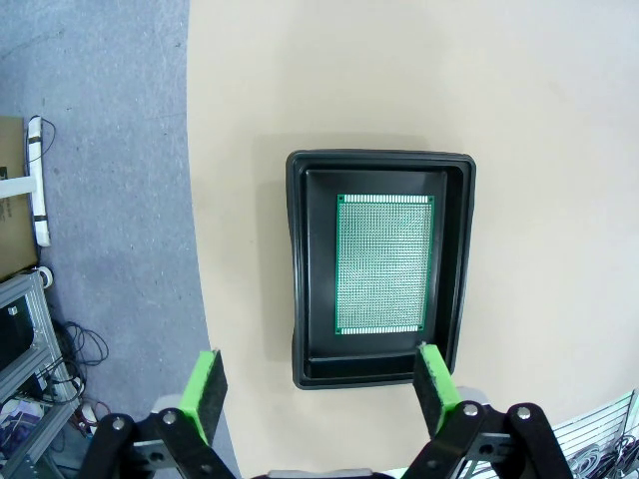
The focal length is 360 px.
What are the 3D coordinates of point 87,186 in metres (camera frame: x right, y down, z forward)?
(-0.821, -0.207, 1.078)

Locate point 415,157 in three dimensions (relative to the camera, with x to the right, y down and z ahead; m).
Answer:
(0.067, -0.061, 0.242)

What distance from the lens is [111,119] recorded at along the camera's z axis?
103.4cm

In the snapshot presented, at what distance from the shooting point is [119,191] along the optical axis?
1.093m

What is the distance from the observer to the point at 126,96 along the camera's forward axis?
1021 millimetres

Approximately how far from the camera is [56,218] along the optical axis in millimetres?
1092

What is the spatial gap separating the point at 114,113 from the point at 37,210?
1.579 ft

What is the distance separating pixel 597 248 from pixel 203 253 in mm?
397

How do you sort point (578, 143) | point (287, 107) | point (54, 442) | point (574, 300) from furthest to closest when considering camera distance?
1. point (54, 442)
2. point (574, 300)
3. point (578, 143)
4. point (287, 107)

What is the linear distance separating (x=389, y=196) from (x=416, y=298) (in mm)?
92

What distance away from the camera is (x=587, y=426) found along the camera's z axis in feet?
1.856

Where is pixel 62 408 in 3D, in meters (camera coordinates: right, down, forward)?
(-1.023, 0.652, 1.062)

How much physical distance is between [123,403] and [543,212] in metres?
1.616

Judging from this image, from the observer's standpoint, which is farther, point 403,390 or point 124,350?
point 124,350

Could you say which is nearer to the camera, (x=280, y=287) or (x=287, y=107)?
(x=287, y=107)

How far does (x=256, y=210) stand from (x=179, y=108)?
96.5 cm

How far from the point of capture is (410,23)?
0.250m

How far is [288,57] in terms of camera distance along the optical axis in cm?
25.1

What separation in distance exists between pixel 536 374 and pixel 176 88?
118.9 cm

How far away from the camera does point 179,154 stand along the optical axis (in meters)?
1.082

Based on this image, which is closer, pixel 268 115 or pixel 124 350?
pixel 268 115

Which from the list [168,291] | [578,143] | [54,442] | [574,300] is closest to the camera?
[578,143]

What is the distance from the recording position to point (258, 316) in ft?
0.973
